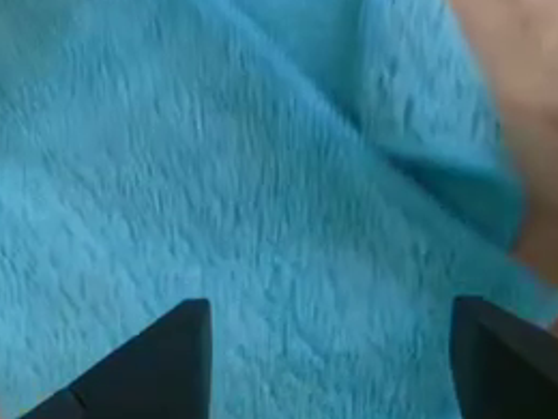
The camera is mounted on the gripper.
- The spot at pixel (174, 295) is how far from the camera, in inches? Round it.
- 7 inches.
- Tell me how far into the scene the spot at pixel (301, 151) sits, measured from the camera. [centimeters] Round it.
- 17 centimeters.
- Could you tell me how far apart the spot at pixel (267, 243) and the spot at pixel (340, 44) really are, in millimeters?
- 53 millimeters.
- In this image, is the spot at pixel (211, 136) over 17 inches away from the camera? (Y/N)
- N.
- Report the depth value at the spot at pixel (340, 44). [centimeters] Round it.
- 18 centimeters.
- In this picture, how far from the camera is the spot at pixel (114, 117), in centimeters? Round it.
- 19 centimeters.
